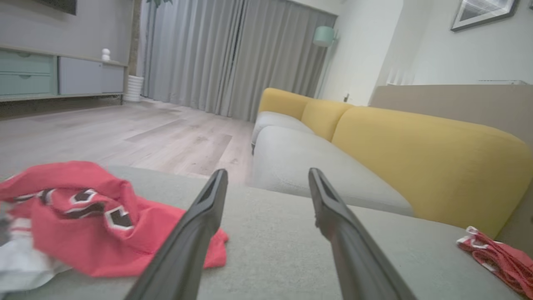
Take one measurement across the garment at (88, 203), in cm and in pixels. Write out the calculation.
Real span ≈ 10.4 cm
Edges: (59, 260), (105, 171)
Span in the image = sqrt((105 - 59)^2 + (260 - 171)^2) = 100 px
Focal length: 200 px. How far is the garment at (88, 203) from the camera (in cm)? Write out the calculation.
Depth = focal length * real span / span in the image = 200 * 10.4 / 100 = 20.8 cm
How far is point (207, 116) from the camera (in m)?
3.261
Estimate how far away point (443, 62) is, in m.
1.446
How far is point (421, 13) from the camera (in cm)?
163.1
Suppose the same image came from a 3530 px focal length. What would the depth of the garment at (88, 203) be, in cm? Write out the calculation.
Depth = focal length * real span / span in the image = 3530 * 10.4 / 100 = 367.1 cm
